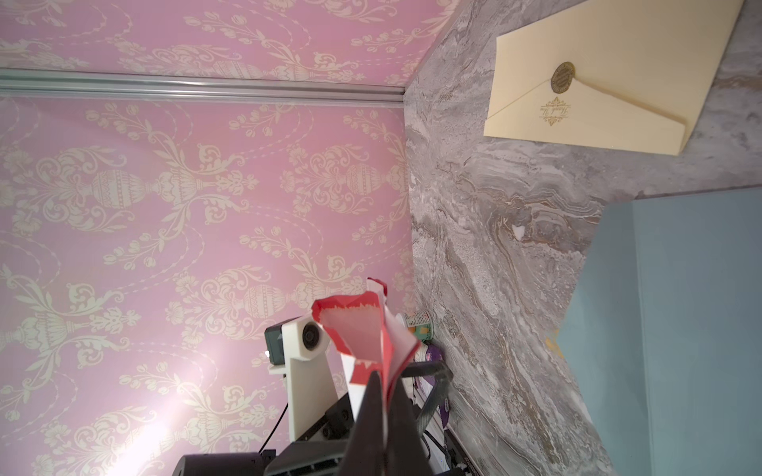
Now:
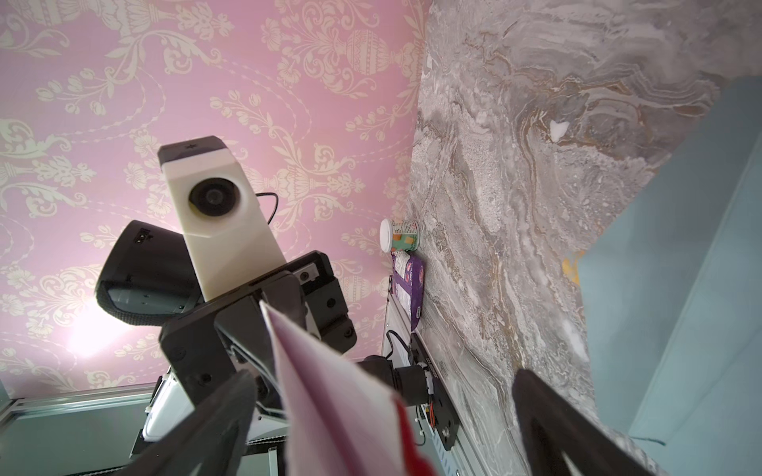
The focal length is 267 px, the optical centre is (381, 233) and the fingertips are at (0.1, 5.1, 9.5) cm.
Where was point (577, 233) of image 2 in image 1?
[556, 311]
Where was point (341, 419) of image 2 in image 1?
out of view
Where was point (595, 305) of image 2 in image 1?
[582, 376]
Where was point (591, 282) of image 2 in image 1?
[573, 355]
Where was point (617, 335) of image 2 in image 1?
[606, 398]
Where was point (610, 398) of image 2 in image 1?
[629, 463]
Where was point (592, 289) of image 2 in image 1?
[576, 361]
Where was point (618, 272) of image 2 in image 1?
[586, 344]
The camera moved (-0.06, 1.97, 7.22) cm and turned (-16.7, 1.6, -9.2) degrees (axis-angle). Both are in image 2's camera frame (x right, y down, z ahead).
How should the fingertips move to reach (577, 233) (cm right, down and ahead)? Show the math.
Match in image 1: (556, 311)
Lens distortion: small
Without the rotation = (556, 311) rotated by (16.7, -1.6, 9.2) degrees = (529, 255)
Shift in x = 529 - 577 = -48 px
Pixels from centre = 529 - 381 = 148 px
Depth = (focal length · move right - pixels from centre · move ahead) / shift = (267 · (-0.06) - 148 · 7.22) / (-48) = (-16.02 - 1068.56) / (-48) = -1084.58 / (-48) = 22.6 cm
Right of the camera = (x - centre x) · depth / focal length = (577 - 381) · 22.6 / 267 = 16.6 cm
Down from the camera = (y - centre y) · depth / focal length = (233 - 233) · 22.6 / 267 = 0.0 cm
Offset = (right, down, depth) - fingertips = (16.6, 0.0, 22.6) - (0.1, 5.1, 9.5) = (16.5, -5.1, 13.1) cm
Would closing now pinch that exact spot? no
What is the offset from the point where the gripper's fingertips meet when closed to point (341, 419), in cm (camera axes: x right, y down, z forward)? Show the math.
Match in image 1: out of view, so can't triangulate
Depth by eye ≈ 6.9 cm
Right of the camera ≈ -1.0 cm
Down from the camera ≈ 4.5 cm
Offset = (right, down, depth) - fingertips = (-1.0, 4.5, 6.9) - (0.1, 5.1, 9.5) = (-1.1, -0.6, -2.6) cm
Would closing now pinch that exact spot? maybe
